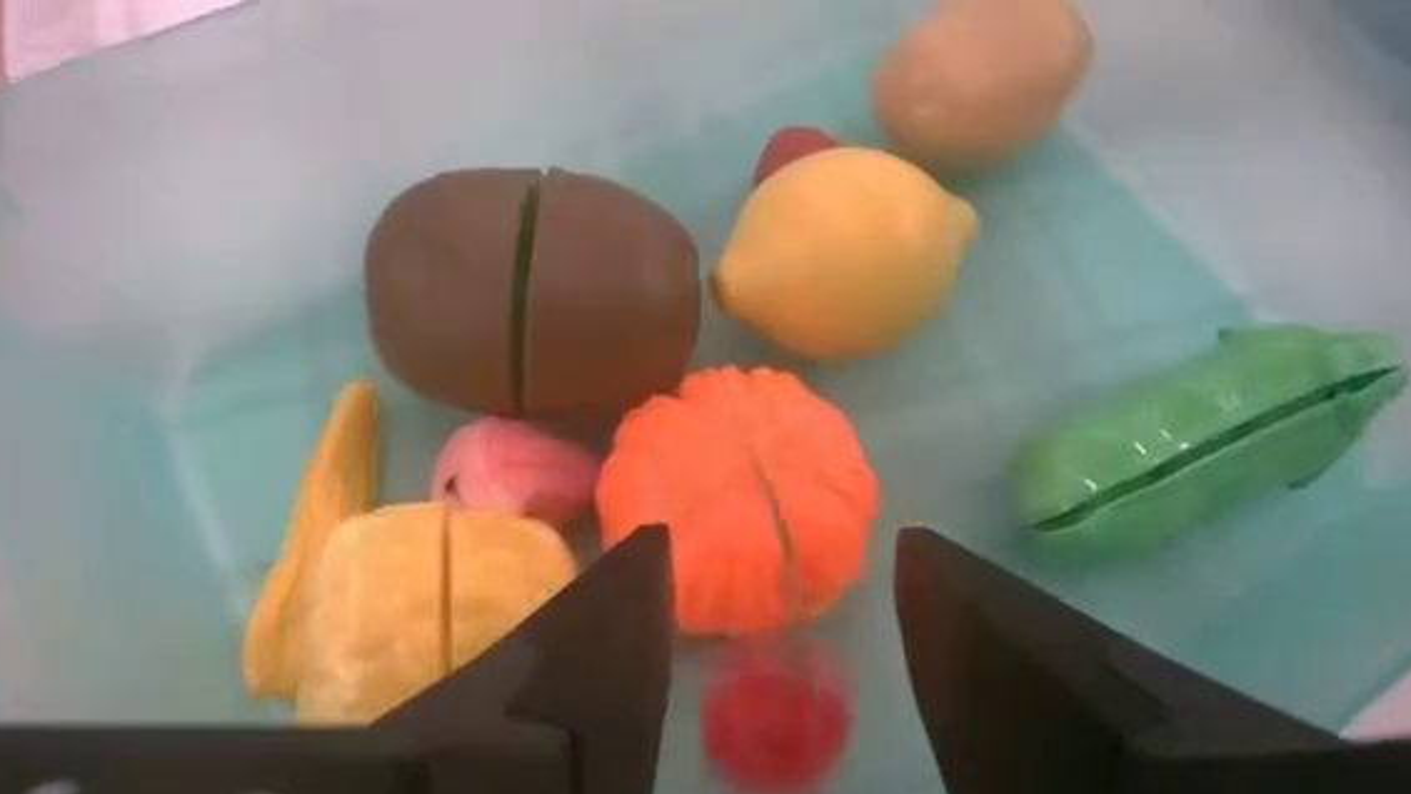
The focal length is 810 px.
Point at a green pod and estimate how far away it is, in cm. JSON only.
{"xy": [1199, 435], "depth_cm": 15.3}
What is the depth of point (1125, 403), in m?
0.16
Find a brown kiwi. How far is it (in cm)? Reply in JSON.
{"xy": [530, 288], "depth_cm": 14.3}
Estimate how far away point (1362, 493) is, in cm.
18.2
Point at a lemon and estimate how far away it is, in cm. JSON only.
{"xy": [847, 248], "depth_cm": 16.0}
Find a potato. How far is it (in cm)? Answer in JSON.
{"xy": [980, 73], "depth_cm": 18.2}
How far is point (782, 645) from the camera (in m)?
0.16
